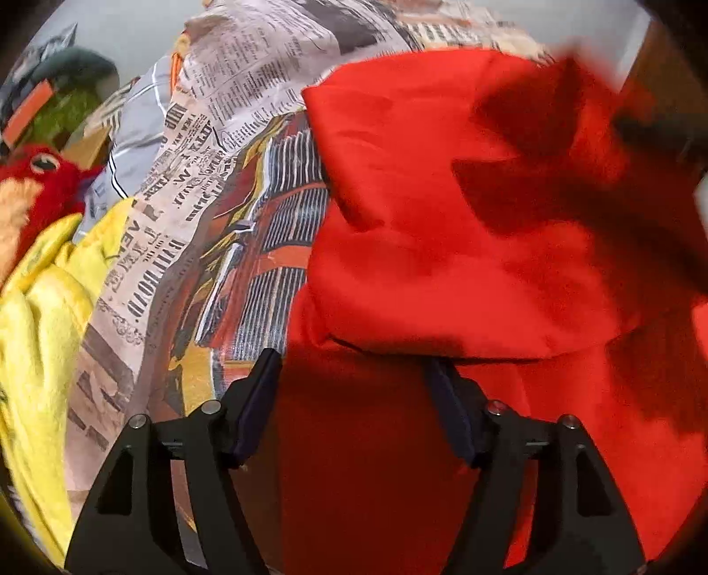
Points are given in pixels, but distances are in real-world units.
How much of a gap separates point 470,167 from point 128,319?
0.22m

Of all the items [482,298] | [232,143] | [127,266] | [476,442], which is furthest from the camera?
[232,143]

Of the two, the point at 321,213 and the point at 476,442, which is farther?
the point at 321,213

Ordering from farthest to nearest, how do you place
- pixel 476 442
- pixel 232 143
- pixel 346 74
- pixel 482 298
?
pixel 232 143 → pixel 346 74 → pixel 482 298 → pixel 476 442

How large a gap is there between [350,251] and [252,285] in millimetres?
58

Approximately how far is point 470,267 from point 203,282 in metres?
0.14

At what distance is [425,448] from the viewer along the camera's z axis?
0.292ft

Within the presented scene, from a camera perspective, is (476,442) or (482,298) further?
(482,298)

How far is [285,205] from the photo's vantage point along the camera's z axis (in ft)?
0.54

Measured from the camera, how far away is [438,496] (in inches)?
3.07

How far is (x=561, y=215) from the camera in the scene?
110 millimetres

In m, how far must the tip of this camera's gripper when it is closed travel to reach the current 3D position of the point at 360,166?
0.10

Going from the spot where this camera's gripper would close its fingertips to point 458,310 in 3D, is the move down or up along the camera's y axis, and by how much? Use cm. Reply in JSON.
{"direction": "up", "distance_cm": 2.5}

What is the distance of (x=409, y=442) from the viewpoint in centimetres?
9.1

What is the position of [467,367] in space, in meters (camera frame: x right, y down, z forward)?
(0.045, 0.033, 0.098)

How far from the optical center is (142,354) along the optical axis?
11.9 centimetres

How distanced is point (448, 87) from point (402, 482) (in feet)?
0.80

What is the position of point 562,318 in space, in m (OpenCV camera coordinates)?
(0.090, 0.014, 0.092)

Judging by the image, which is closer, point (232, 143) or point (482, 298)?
point (482, 298)

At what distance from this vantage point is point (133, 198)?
0.16 meters

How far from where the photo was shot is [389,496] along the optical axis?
8.1 cm

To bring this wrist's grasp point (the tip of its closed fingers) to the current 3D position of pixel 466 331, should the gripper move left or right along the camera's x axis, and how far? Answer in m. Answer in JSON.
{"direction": "right", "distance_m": 0.043}

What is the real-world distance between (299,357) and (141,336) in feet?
0.34

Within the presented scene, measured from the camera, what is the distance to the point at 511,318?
0.315 ft

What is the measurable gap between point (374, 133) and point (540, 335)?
14.2cm

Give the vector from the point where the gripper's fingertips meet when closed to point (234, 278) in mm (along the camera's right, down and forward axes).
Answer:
(-65, -39, 8)

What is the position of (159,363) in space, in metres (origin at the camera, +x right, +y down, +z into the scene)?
(-0.107, 0.043, 0.116)
